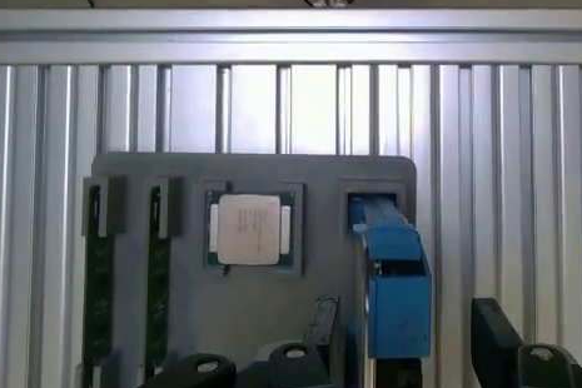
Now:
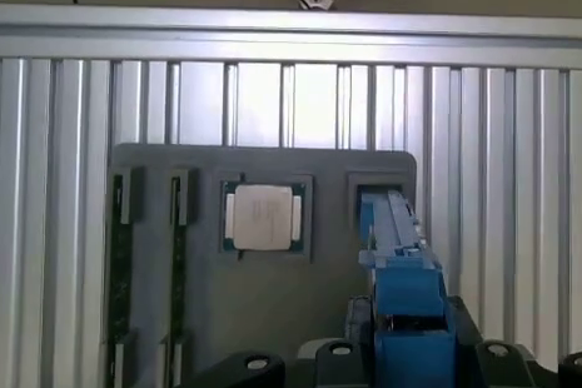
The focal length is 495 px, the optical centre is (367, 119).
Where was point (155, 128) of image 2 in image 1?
[146, 135]
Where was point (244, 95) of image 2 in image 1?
[238, 100]
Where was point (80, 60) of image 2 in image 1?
[68, 66]
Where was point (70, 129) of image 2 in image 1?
[58, 138]
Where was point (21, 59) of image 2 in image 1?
[9, 66]
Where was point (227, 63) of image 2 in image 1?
[220, 66]
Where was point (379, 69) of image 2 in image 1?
[382, 69]
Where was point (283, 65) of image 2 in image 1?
[279, 67]
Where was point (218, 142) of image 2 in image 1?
[211, 149]
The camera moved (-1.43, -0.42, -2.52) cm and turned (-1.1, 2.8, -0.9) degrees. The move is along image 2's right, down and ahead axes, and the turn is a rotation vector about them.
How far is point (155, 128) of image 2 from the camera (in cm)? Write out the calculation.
In image 1: (146, 135)
Lens distortion: small
Without the rotation = (146, 135) rotated by (1.1, -2.8, 0.9) degrees = (116, 122)
Disparity in x = 116 - 155 = -39 px
Pixels from centre = 116 - 367 = -251 px
Depth = (focal length · move right - pixels from centre · move ahead) / disparity = (495 · (-1.43) - (-251) · (-2.52)) / (-39) = (-707.85 - 632.52) / (-39) = -1340.37 / (-39) = 34.4 cm
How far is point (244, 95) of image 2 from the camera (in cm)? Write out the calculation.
In image 1: (238, 100)
Lens distortion: small
Without the rotation = (238, 100) rotated by (1.1, -2.8, 0.9) degrees = (212, 88)
Disparity in x = 212 - 244 = -32 px
Pixels from centre = 212 - 367 = -155 px
Depth = (focal length · move right - pixels from centre · move ahead) / disparity = (495 · (-1.43) - (-155) · (-2.52)) / (-32) = (-707.85 - 390.6) / (-32) = -1098.45 / (-32) = 34.3 cm
